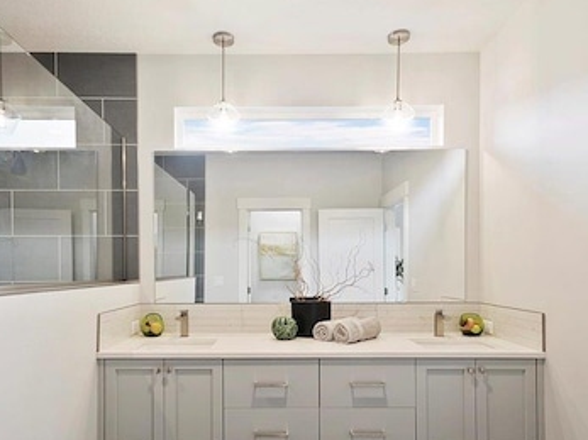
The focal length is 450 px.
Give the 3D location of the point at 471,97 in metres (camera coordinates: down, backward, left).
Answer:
(-0.73, -2.91, -1.08)

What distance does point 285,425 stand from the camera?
206 centimetres

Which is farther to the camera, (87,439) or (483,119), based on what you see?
(483,119)

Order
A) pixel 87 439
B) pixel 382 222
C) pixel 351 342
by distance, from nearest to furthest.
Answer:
pixel 87 439 → pixel 351 342 → pixel 382 222

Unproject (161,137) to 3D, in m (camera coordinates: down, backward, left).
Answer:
(-0.49, -2.83, 0.82)

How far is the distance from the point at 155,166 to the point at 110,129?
0.33 meters

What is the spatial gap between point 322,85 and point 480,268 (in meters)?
1.49

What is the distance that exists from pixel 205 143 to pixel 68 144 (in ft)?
2.61

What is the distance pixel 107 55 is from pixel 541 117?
244cm

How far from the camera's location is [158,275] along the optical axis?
9.08 ft

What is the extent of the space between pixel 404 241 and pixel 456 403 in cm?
102

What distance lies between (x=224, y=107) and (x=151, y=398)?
167 cm

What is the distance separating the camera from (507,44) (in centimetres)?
259

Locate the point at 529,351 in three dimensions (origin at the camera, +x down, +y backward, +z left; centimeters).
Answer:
(65, -218, -114)

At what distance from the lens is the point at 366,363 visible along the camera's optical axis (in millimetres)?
2131

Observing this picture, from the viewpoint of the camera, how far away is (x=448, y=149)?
2.89 meters

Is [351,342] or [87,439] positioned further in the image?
[351,342]

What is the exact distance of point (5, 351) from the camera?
1.38 meters

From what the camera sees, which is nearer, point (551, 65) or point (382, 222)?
point (551, 65)

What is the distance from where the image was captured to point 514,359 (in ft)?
7.02

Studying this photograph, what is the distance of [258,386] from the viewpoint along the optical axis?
6.82ft

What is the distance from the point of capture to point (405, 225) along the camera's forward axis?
2.80 metres

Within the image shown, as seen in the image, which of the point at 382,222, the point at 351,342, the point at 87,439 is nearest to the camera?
the point at 87,439
